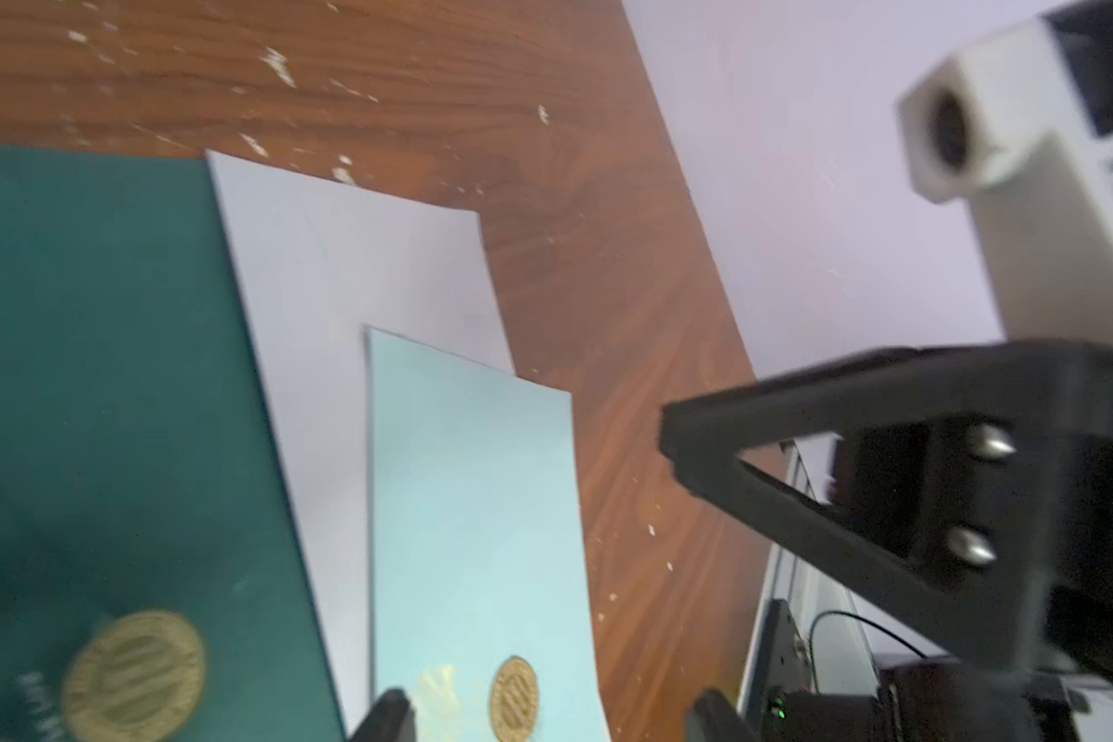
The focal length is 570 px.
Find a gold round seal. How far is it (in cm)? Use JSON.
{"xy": [133, 683], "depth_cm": 11.1}
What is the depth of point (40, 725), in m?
0.10
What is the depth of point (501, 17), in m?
0.29
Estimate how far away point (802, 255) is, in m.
0.50
